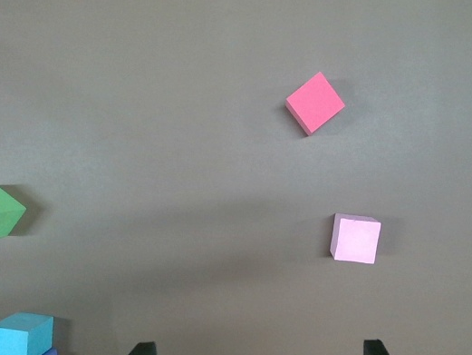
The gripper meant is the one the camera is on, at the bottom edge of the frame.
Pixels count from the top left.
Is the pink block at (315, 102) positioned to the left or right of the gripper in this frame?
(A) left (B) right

(B) right

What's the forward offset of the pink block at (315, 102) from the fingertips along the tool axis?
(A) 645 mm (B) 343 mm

(B) 343 mm

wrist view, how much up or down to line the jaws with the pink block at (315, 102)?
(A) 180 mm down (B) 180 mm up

(B) 180 mm up

